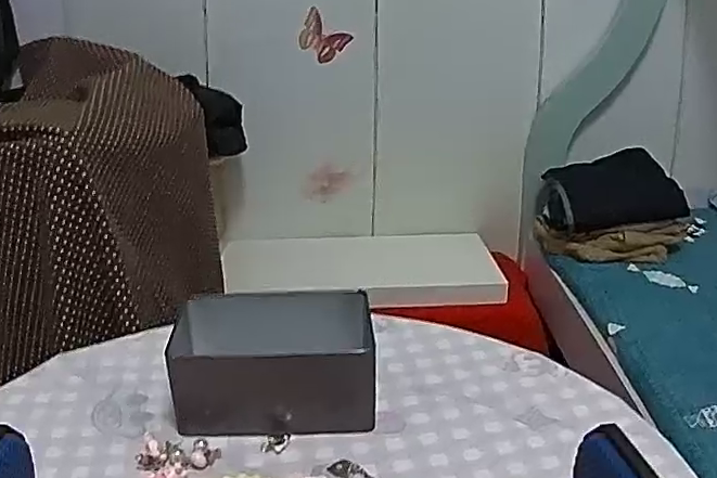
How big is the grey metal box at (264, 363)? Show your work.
Physical span ≈ 13.9 cm
Edge pixels: (167, 366), (374, 360)
Apparent span = √((374 - 167)² + (366 - 360)²) = 207 px
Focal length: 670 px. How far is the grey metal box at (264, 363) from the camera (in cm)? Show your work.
Depth = focal length · physical span / apparent span = 670 · 13.9 / 207 = 45.0 cm
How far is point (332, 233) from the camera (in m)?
1.68
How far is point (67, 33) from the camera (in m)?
1.50
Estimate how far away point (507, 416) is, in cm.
46.4
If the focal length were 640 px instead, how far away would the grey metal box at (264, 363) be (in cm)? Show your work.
Depth = focal length · physical span / apparent span = 640 · 13.9 / 207 = 43.0 cm
